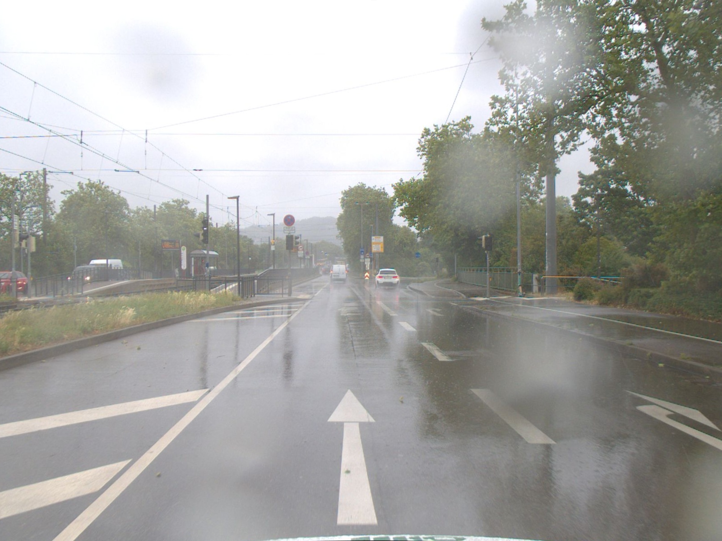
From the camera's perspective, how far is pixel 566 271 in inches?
1393

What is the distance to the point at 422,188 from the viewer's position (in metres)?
67.0

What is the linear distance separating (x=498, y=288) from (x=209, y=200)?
18505mm

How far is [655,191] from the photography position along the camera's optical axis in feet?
69.5

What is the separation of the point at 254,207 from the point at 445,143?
103 feet

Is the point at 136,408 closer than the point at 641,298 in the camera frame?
Yes

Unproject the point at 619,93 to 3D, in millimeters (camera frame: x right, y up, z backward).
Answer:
(6540, 4269, -18324)

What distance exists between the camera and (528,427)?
7192mm

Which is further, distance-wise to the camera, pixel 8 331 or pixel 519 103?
pixel 519 103

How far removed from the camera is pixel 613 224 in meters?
46.9

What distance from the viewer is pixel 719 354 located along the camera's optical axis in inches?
480

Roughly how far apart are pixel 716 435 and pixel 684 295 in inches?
573

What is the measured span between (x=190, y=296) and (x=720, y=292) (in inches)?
708

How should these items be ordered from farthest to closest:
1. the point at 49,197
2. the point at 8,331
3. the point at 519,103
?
the point at 49,197 → the point at 519,103 → the point at 8,331

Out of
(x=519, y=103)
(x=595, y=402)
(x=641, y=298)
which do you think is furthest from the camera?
(x=641, y=298)

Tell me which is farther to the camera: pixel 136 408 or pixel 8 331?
pixel 8 331

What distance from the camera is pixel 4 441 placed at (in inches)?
261

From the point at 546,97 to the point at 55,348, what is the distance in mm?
13266

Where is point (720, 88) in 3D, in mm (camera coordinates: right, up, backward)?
(9442, 4564, -18955)

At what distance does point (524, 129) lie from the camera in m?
19.6

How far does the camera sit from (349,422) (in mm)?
7434

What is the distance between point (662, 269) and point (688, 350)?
1154 centimetres

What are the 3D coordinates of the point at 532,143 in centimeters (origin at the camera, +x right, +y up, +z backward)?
(433, 307, -1833)
